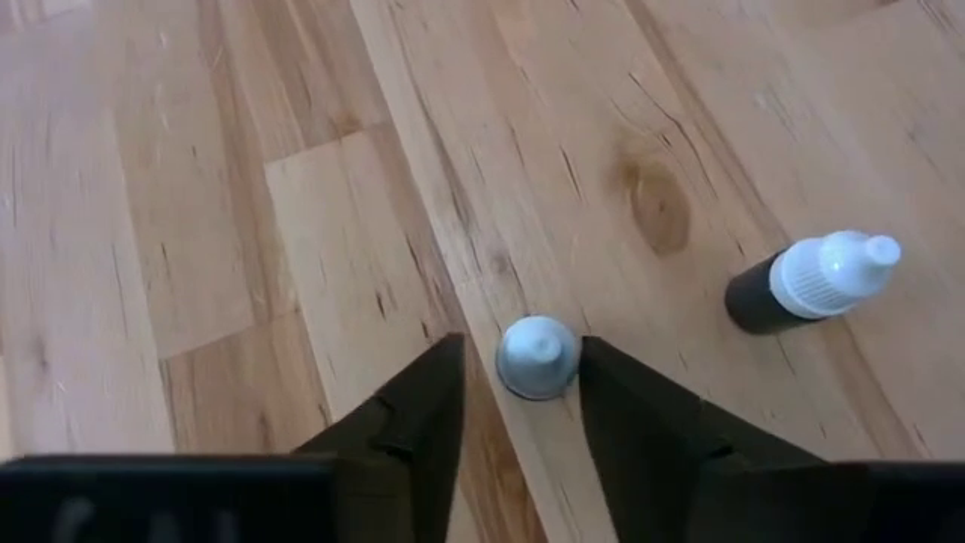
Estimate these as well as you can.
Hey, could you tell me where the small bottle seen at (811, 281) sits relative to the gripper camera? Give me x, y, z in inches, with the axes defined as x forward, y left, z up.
(4.0, -2.7, 0.0)
